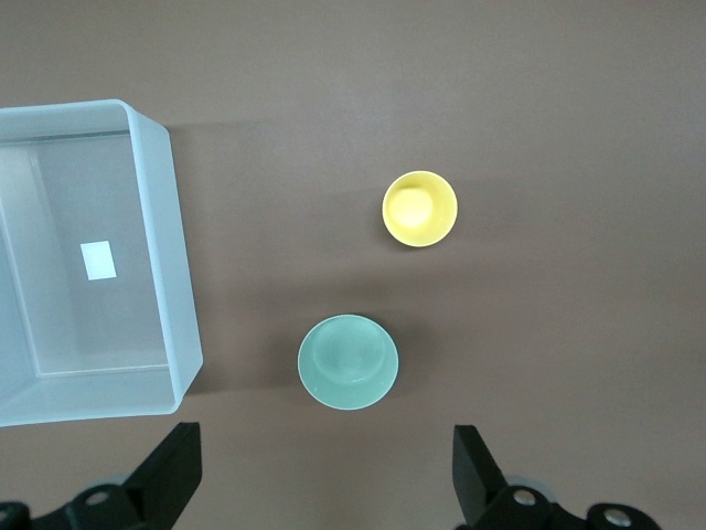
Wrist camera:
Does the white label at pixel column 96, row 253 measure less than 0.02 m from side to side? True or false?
false
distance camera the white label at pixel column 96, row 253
I'd say 20.7 in.
